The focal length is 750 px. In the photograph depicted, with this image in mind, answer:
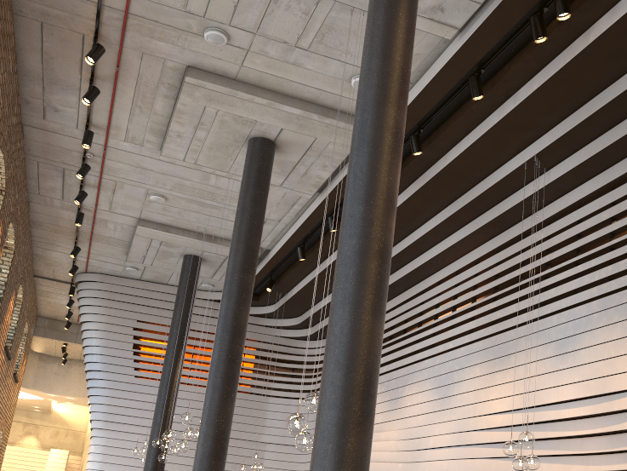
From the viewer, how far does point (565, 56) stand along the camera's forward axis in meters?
7.43

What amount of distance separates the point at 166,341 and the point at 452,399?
8659 millimetres

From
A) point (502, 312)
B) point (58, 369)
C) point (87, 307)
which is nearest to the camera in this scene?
point (502, 312)

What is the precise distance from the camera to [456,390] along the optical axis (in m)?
10.4

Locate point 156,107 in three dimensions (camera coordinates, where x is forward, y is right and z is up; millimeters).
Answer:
(9955, -2049, 1649)

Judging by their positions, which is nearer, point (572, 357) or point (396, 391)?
point (572, 357)

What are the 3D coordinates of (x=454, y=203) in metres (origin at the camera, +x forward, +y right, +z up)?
(10.47, 1.96, 0.44)

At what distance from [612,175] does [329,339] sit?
190 inches

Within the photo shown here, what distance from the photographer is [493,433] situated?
933 cm

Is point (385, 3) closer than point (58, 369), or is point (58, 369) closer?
point (385, 3)

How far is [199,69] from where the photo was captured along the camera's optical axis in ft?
29.5

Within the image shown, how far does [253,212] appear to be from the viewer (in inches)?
380

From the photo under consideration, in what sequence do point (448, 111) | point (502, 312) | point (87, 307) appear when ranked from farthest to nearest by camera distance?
point (87, 307)
point (502, 312)
point (448, 111)

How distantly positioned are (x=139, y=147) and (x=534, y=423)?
21.9 feet

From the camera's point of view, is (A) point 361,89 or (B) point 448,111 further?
(B) point 448,111

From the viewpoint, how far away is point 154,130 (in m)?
10.5

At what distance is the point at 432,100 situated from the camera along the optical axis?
339 inches

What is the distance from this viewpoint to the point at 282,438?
54.3ft

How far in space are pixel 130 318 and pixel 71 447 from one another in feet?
68.7

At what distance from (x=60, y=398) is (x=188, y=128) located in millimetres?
21944

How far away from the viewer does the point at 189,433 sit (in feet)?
32.8

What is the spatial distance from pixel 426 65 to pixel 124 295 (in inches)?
433

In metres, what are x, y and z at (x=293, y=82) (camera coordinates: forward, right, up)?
(8.99, -0.24, 1.78)
